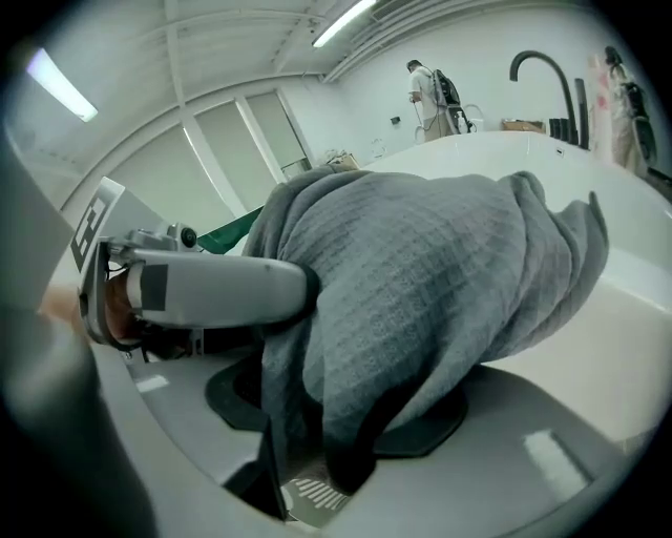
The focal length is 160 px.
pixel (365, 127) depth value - 295.4 cm
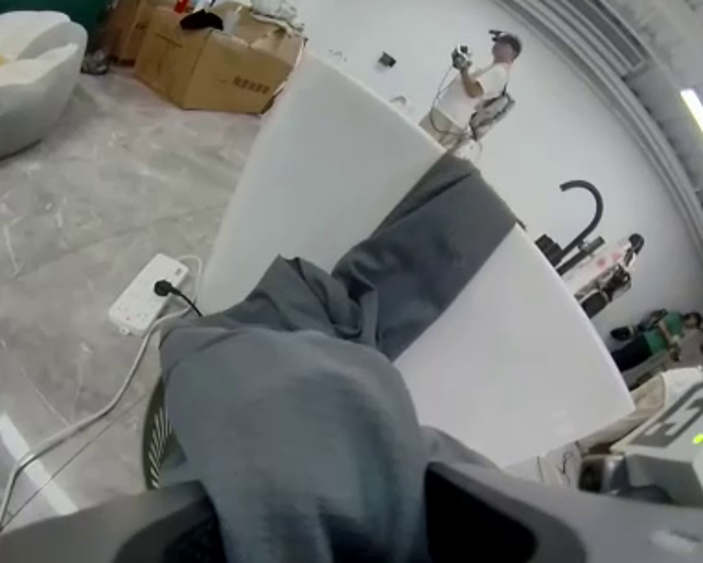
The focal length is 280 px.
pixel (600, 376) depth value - 29.2 cm
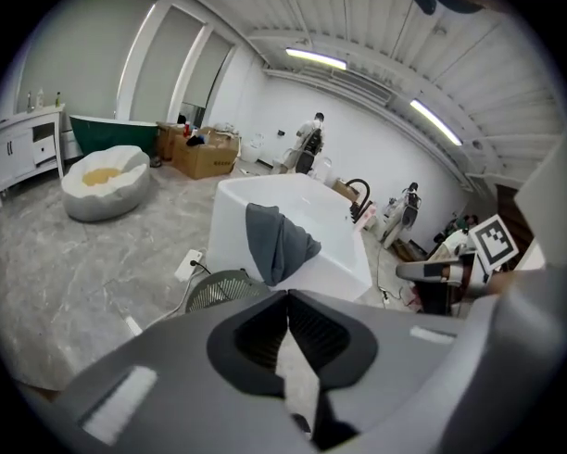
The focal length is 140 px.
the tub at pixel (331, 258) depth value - 44.3 cm
